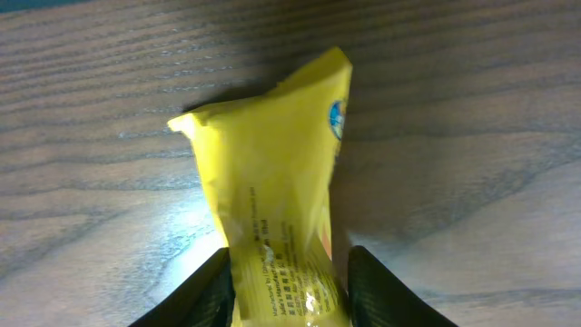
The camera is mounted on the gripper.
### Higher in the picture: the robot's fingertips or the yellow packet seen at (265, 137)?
The yellow packet seen at (265, 137).

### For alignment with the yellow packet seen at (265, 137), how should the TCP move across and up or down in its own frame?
Left: 0.3 in / up: 1.6 in.

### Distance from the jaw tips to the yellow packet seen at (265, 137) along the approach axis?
0.4 in.

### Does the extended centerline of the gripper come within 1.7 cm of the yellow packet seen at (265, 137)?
No.

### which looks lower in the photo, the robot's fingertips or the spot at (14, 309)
The spot at (14, 309).

